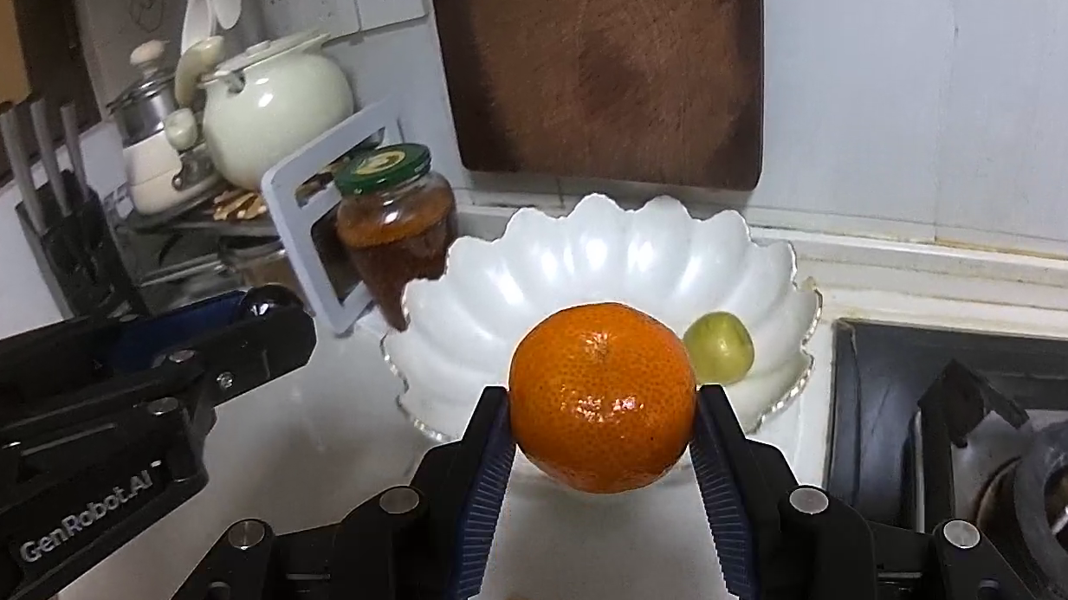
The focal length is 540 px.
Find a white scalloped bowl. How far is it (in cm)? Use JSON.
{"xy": [678, 267], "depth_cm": 43.6}
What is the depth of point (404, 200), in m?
0.387
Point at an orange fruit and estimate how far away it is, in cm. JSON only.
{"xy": [601, 380], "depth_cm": 10.4}
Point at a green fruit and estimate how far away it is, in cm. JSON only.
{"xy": [716, 341], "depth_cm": 32.2}
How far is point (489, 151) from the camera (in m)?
0.461
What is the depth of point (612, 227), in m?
0.455
